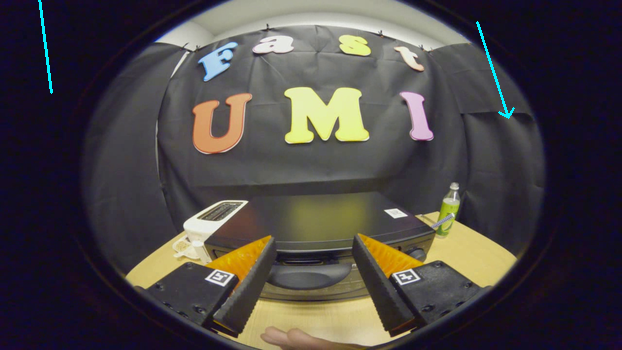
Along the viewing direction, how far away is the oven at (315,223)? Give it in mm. 240 millimetres
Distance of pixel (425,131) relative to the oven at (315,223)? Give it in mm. 715 millimetres
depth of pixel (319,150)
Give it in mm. 611 millimetres
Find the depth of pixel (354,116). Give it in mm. 612 millimetres
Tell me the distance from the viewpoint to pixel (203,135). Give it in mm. 566 millimetres
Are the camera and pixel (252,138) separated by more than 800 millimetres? nope
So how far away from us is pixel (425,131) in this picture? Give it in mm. 582 millimetres
